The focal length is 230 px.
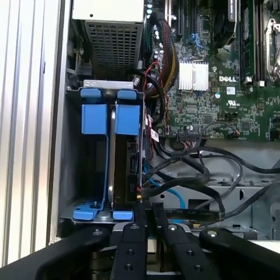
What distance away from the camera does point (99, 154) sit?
1.114 feet

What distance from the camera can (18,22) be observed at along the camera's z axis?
1.186ft

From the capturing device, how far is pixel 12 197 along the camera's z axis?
0.33 metres

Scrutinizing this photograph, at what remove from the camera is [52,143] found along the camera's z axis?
18.7cm

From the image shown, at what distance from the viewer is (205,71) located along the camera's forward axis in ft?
1.16

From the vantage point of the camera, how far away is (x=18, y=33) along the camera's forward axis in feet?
1.18

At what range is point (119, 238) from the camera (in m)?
0.10

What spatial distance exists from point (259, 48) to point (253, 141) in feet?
0.46

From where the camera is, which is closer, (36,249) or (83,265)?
(83,265)

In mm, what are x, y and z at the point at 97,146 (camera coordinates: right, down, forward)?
(-64, 9, 341)

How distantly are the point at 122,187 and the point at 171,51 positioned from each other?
0.584ft

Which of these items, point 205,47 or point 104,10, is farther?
point 205,47

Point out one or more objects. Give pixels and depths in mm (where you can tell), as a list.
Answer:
- disk (118,158): 206 mm
- power supply (112,34): 222 mm
- thin black wire (176,212)

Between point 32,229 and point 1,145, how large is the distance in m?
0.13

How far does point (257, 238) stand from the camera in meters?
0.23

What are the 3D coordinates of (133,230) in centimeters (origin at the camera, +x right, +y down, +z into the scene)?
(-0.3, 4.1, 10.4)

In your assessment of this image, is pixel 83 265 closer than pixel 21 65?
Yes

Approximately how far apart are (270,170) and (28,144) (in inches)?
13.62
